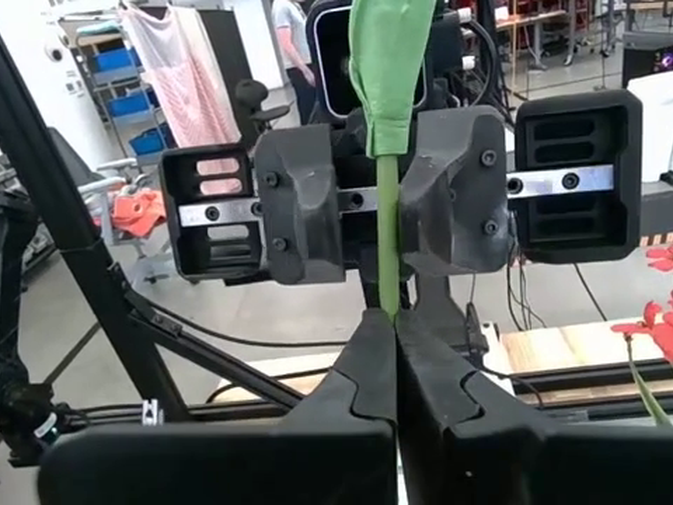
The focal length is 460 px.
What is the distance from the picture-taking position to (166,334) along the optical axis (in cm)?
53.0

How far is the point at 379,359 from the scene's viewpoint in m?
0.077

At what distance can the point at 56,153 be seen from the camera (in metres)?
0.451

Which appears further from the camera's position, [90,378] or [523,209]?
[90,378]

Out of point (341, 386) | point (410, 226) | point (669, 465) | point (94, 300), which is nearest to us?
point (669, 465)

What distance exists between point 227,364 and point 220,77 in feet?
14.754

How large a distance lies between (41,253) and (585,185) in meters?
4.318

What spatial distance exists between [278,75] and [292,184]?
17.226 ft

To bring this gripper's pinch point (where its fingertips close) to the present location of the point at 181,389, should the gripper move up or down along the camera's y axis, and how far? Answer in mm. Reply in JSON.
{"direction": "down", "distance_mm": 182}

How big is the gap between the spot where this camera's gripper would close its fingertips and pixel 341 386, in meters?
0.043

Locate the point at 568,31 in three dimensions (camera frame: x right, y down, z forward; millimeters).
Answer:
(2728, -2594, 5220)

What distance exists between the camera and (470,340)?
51.6cm

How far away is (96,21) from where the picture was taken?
4.715 metres

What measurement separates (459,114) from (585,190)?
5.9 cm

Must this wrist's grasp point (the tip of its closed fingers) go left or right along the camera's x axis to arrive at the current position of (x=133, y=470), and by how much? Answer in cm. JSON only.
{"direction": "left", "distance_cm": 2.9}

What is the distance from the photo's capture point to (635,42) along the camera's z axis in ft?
14.016

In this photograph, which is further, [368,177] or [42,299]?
[42,299]

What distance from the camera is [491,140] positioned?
15.1cm

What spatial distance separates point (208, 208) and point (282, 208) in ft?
0.131

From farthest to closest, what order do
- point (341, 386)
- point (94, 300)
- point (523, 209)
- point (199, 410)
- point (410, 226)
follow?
point (199, 410) > point (94, 300) > point (523, 209) > point (410, 226) > point (341, 386)

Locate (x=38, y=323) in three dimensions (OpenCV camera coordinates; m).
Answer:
(-1.931, 0.459, 2.961)

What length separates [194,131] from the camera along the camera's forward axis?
4.385 metres

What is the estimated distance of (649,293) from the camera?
1931 millimetres

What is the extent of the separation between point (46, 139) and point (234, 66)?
15.667ft

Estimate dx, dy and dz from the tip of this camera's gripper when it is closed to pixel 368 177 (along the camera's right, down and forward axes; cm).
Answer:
(-0.1, -4.9, 7.3)

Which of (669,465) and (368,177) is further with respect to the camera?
(368,177)

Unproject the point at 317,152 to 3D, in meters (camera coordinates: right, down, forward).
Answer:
(-0.007, -0.036, 0.163)
